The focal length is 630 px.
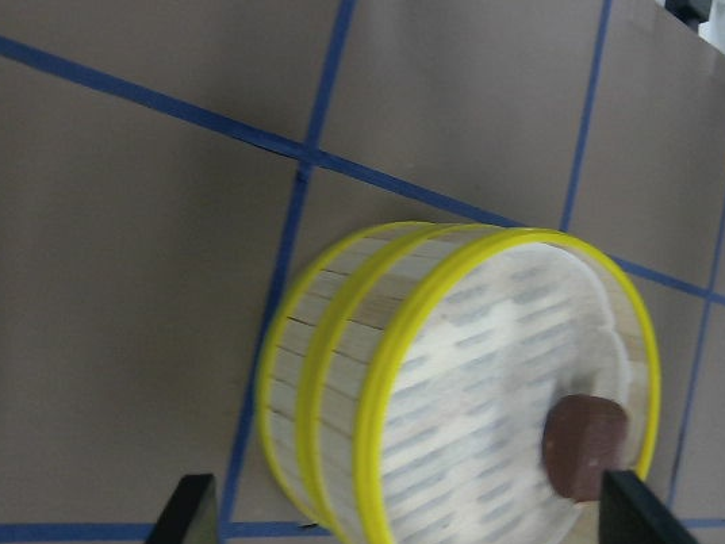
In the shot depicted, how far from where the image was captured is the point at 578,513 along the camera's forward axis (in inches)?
16.18

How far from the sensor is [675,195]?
0.604m

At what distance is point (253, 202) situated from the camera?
0.377 metres

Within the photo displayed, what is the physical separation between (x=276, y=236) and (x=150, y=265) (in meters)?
0.078

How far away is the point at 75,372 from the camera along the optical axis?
0.335 metres

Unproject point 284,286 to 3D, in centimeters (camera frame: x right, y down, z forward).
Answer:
(-4.9, 0.9, 39.2)

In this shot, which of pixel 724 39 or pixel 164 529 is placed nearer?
pixel 164 529

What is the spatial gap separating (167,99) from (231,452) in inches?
8.36

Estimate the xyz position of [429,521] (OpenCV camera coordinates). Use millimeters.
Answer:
(38, 142, 360)

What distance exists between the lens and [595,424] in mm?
391

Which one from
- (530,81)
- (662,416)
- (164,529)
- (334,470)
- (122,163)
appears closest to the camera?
(164,529)

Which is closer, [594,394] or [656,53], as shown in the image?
[594,394]

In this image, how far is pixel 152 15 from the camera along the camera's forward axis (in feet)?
1.105

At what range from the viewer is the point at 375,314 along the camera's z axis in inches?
12.43

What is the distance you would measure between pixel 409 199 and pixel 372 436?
195 millimetres

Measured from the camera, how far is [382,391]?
0.956 feet

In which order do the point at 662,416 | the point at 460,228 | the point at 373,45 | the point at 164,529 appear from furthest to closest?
the point at 662,416 > the point at 373,45 > the point at 460,228 > the point at 164,529

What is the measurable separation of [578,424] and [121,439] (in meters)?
0.273

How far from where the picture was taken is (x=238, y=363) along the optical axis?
0.381 m

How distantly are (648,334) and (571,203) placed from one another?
0.162 m

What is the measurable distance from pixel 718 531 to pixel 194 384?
0.639m

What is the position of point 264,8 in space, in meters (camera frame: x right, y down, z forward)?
(-0.059, -0.157, 0.369)
